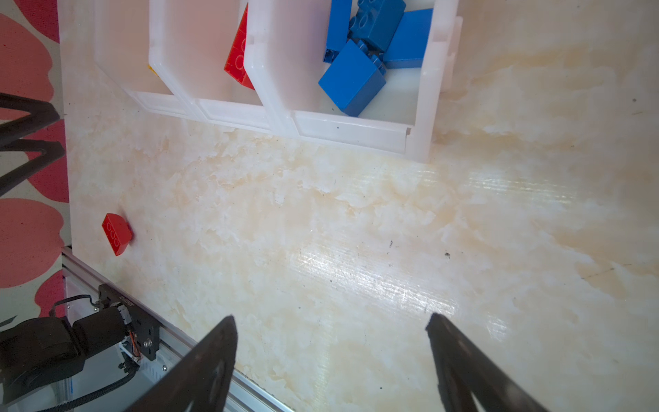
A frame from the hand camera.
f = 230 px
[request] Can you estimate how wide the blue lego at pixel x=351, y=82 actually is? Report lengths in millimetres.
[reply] 40mm
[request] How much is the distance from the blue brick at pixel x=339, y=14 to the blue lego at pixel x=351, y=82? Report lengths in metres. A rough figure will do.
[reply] 0.05m
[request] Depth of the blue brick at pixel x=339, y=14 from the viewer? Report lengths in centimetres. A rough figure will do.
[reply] 17cm
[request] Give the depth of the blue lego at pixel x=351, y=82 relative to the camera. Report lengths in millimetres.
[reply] 174mm
